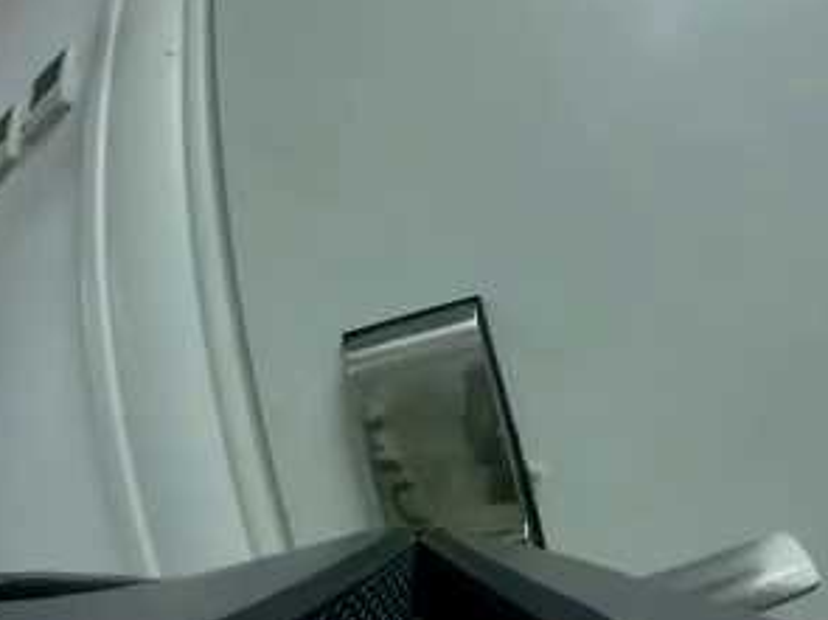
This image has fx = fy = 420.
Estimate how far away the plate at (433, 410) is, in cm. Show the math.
Physical span ≈ 6.8 cm
Opposite edges: (366, 456), (510, 417)
Span in the image = √((510 − 366)² + (456 − 417)²) = 149 px
Depth = focal length × physical span / span in the image = 420 × 6.8 / 149 = 19.2 cm
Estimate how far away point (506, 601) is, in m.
0.073
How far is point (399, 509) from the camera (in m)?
0.184
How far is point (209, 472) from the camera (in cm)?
21.8
